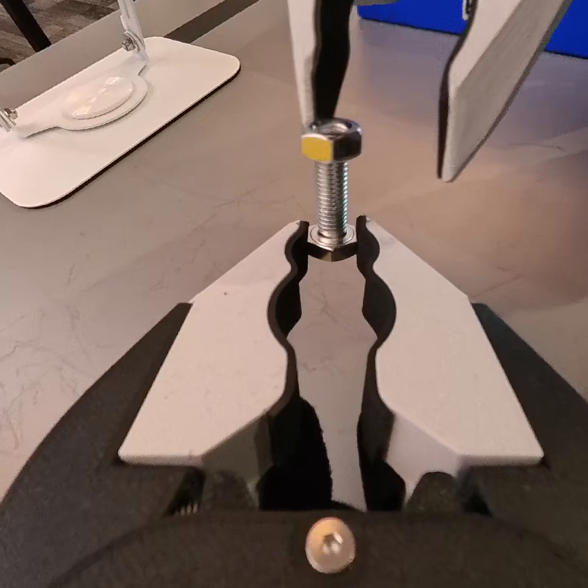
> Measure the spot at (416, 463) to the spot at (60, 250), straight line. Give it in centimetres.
28.0 cm
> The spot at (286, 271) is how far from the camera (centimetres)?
10.5 cm
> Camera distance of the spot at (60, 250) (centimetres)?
28.1 cm
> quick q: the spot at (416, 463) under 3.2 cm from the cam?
no
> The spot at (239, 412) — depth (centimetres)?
7.2 cm
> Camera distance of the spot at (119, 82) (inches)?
14.9 in
